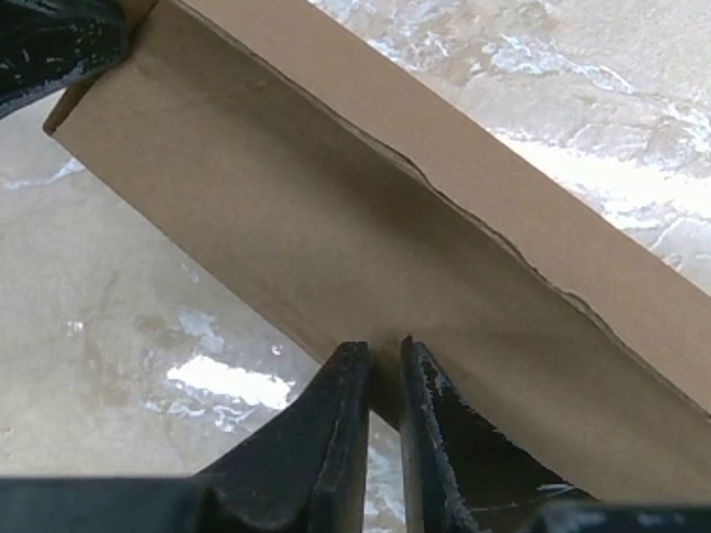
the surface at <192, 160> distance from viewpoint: 16.2 cm
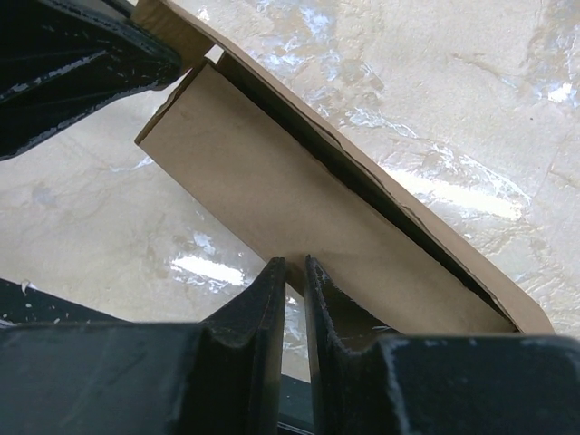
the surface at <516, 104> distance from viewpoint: 22.6 cm
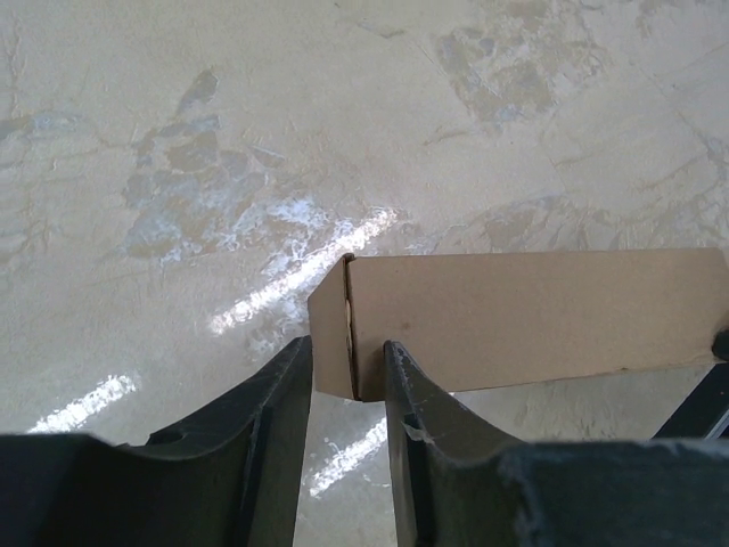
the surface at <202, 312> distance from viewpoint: 22.7 cm
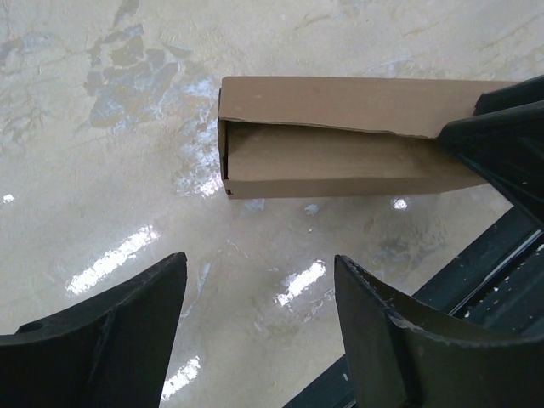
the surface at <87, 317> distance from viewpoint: 7.9 cm
